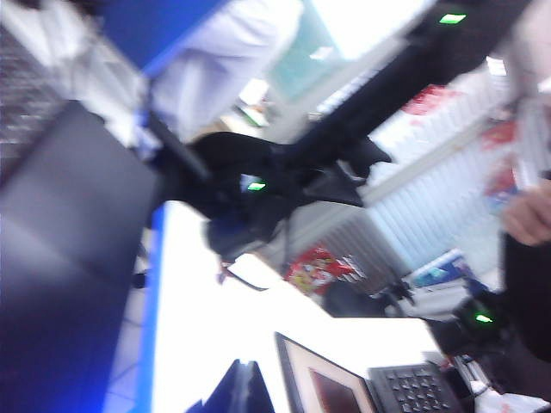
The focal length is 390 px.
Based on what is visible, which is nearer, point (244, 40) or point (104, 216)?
point (104, 216)

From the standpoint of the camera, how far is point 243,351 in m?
0.43

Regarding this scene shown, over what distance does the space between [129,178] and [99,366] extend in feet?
0.53

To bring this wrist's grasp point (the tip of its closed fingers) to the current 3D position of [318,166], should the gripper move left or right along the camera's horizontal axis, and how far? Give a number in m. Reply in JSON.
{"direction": "right", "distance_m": 0.051}

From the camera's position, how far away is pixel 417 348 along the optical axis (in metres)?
0.78

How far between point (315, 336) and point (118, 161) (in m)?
0.43

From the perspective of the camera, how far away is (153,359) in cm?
33.0

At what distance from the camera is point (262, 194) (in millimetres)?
473

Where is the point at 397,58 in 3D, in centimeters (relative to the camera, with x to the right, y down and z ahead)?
(12.0, -15.7, 41.1)

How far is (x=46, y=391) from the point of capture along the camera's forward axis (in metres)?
0.17

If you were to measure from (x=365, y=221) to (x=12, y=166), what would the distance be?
2.81 meters

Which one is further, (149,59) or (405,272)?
(405,272)

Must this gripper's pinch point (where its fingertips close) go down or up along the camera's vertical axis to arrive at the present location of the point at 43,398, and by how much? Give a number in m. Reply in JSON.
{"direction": "down", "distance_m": 0.043}

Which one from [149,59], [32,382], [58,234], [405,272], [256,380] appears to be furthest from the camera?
[405,272]

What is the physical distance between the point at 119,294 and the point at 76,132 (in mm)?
130

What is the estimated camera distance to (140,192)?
32.2cm

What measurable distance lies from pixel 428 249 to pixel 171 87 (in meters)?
2.80

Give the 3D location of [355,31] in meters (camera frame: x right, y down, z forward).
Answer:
(0.410, -1.001, 2.229)

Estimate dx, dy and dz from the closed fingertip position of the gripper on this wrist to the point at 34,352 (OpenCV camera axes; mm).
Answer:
(-100, 26, 78)

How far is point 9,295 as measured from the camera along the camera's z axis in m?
0.18

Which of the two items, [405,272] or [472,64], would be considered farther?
[405,272]

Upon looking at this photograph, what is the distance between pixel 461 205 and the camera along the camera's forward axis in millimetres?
3091

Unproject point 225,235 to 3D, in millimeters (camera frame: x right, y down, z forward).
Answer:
(-74, 36, 499)

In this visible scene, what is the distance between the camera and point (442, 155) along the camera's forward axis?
2793 millimetres

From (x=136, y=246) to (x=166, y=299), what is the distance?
124mm

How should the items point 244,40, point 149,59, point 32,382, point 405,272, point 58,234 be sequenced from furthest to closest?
point 405,272, point 244,40, point 149,59, point 58,234, point 32,382

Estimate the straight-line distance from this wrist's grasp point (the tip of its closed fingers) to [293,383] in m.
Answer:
0.41
